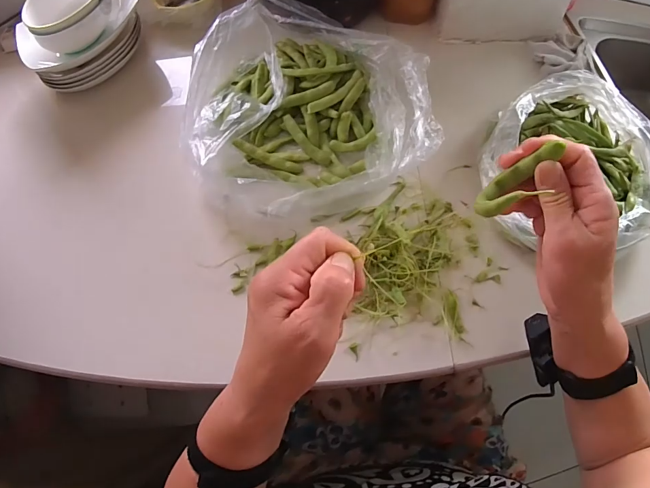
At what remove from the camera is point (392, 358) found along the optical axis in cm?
36.4

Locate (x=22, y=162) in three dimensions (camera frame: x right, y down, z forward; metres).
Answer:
(-0.466, -0.096, 0.511)

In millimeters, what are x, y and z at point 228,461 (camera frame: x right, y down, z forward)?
(-68, 152, 256)

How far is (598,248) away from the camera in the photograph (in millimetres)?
223

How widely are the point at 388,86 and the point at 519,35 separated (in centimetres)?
26.0

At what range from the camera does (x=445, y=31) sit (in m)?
0.506

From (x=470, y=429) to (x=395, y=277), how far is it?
28.7 centimetres

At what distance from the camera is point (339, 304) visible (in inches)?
8.93

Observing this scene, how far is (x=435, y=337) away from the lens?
1.217 ft

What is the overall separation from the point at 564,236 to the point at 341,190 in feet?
0.662

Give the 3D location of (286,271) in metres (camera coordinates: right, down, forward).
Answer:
(-0.022, 0.016, 0.242)

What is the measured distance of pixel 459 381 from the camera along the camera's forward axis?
1.732 ft

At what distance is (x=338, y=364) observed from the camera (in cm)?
36.4

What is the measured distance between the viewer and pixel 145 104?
0.505 m

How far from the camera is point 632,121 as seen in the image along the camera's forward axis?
39.7 cm
